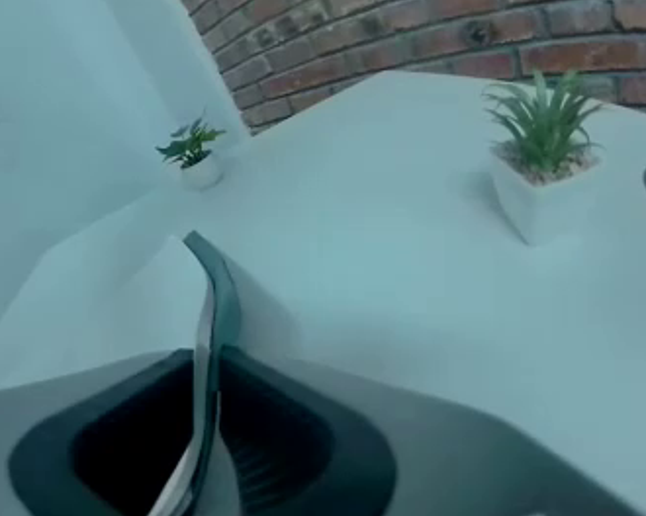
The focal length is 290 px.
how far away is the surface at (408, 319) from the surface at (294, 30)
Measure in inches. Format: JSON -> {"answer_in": 24.7}
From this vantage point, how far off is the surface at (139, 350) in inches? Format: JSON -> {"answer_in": 7.2}
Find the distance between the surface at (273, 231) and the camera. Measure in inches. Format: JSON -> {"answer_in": 10.7}
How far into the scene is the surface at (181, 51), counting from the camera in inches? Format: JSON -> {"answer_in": 22.6}
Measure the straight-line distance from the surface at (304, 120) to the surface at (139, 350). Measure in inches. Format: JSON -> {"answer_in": 17.0}
